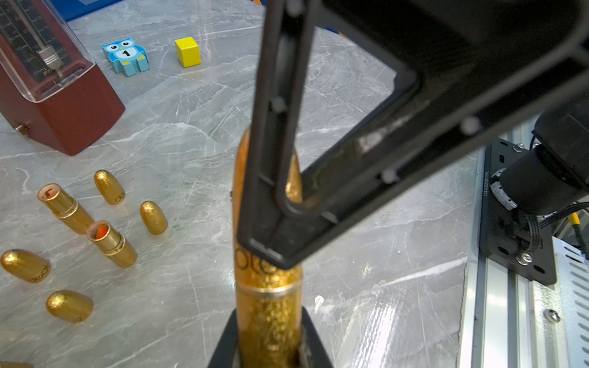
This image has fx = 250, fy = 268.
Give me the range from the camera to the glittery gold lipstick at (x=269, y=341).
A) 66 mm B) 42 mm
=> A
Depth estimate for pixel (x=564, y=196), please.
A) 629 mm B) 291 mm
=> B
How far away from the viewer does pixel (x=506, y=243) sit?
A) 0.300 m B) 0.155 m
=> A
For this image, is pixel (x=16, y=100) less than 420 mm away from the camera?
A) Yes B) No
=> A
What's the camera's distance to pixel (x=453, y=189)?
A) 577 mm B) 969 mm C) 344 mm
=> C
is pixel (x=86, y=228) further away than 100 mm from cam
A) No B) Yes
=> B
